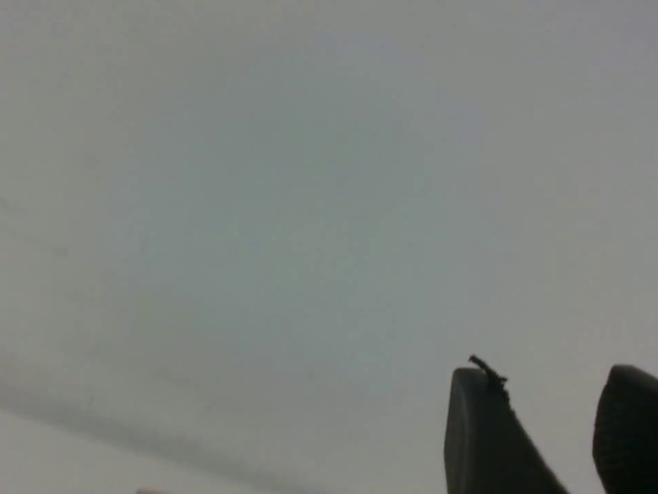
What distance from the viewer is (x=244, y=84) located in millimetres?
411

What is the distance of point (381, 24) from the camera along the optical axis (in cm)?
42.1

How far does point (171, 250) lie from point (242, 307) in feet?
0.21

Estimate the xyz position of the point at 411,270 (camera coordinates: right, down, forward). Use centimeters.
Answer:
(6.0, 1.7, 44.9)

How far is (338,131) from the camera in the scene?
42.5 cm

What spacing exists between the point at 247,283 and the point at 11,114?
0.615ft

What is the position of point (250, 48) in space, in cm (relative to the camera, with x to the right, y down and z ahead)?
(-5.2, -13.1, 40.9)

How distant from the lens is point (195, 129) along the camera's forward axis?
410 mm

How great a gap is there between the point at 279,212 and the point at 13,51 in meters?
0.20

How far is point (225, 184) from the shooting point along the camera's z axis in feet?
1.37

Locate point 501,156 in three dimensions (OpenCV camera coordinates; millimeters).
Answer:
(122, -65, 446)

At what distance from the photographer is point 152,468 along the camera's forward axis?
44.6cm

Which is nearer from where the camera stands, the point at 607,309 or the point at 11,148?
the point at 11,148

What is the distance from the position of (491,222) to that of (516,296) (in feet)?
0.20

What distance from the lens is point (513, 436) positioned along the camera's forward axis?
90 millimetres

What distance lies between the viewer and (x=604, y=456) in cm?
11.6

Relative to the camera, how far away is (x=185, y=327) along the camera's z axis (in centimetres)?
43.1

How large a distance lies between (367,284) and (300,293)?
48 mm

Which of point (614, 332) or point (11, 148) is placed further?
point (614, 332)

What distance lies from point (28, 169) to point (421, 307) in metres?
0.28
